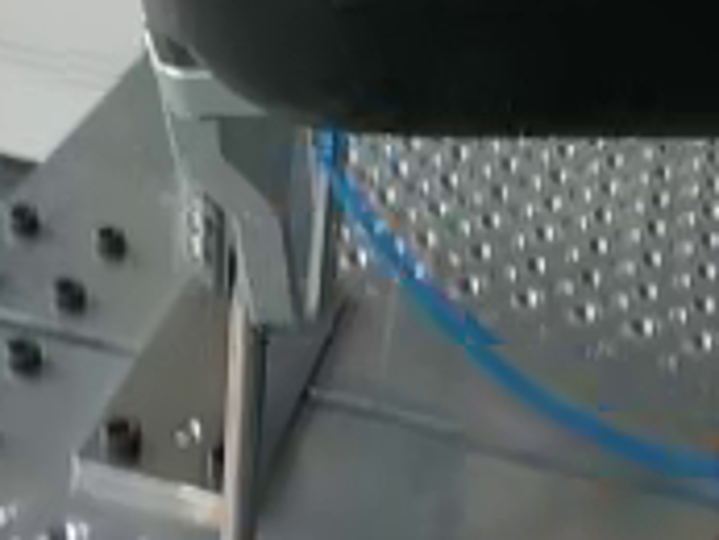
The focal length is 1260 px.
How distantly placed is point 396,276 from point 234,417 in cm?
16.3

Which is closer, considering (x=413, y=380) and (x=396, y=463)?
(x=396, y=463)

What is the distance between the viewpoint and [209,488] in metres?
0.346

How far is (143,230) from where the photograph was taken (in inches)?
17.30

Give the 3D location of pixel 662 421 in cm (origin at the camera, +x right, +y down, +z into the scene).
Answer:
(9.3, 4.7, 38.8)

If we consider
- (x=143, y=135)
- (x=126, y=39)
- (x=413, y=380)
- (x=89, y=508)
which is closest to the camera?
(x=89, y=508)

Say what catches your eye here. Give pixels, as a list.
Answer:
- cable (513,375)

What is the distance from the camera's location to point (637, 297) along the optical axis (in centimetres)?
43.4

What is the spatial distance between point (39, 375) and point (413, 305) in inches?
4.73

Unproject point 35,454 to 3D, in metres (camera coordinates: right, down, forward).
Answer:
(-0.089, 0.051, 0.357)

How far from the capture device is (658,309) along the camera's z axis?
42.9 centimetres

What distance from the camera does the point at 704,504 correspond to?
36.3 cm

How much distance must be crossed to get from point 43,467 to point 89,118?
0.178 metres

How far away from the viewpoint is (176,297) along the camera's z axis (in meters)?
0.407

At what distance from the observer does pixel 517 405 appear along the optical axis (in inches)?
15.27

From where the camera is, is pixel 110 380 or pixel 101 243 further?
pixel 101 243

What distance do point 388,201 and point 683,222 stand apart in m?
0.114

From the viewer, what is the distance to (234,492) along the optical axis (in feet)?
0.947
